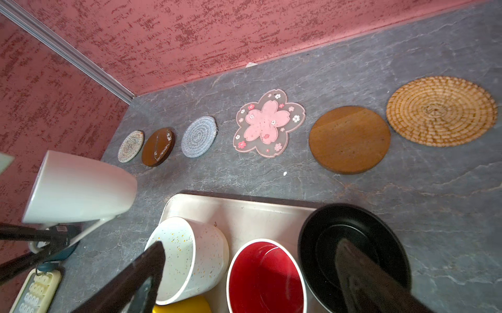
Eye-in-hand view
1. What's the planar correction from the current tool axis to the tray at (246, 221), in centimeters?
Left by 0.3 cm, down by 13.8 cm.
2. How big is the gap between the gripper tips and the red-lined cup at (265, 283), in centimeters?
Around 18.2 cm.
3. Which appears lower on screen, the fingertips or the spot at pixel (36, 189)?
The fingertips.
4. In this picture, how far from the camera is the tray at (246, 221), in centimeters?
Around 29.4 cm.
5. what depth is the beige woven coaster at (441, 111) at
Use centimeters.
Around 23.8 cm.
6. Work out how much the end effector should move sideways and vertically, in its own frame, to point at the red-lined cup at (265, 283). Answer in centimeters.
Right by 2.3 cm, down by 16.3 cm.
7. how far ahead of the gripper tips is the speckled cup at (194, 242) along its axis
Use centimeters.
Around 8.2 cm.
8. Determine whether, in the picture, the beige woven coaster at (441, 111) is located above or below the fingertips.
Above.
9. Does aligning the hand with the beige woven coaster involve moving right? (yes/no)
Yes.
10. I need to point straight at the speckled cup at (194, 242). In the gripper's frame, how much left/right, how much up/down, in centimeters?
Left by 6.6 cm, down by 9.8 cm.
